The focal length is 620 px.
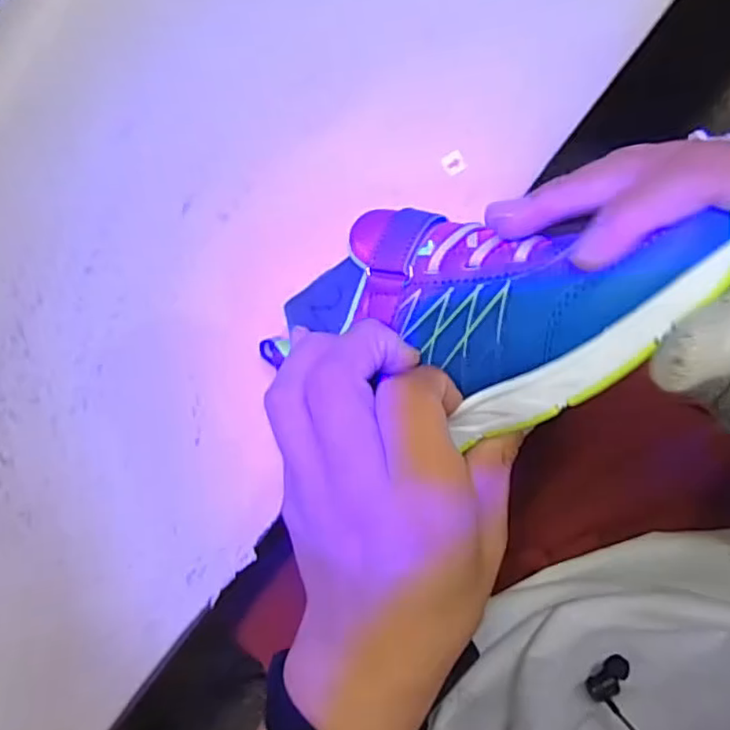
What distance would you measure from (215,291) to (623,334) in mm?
205

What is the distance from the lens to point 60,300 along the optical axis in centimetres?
32.9

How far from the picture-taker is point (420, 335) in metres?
0.25

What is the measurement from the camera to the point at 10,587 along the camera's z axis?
1.119ft

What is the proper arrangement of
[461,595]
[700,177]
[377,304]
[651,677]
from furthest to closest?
[651,677] → [377,304] → [461,595] → [700,177]

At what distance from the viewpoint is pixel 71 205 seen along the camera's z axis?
0.33 m

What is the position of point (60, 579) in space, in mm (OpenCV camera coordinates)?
(-169, 121, 340)

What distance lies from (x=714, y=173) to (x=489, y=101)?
0.479 feet

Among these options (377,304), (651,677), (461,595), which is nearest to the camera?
(461,595)

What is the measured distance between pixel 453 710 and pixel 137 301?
0.975 ft

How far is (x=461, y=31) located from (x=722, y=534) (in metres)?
0.32

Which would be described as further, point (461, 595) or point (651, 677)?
point (651, 677)

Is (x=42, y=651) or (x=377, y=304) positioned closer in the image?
(x=377, y=304)

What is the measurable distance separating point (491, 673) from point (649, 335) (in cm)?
24.9

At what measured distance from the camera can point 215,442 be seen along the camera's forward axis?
340 mm

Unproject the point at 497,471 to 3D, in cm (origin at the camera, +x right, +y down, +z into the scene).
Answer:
(5.6, 4.6, 25.6)

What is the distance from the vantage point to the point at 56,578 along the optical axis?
1.116 ft

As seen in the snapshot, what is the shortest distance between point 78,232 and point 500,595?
1.072 feet

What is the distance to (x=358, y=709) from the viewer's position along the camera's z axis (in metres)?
0.24

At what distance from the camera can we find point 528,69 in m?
0.31

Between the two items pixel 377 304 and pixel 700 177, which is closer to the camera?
pixel 700 177

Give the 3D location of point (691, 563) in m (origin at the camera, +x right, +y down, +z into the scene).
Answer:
(0.198, 0.121, 0.360)

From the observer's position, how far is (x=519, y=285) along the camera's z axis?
0.23 meters
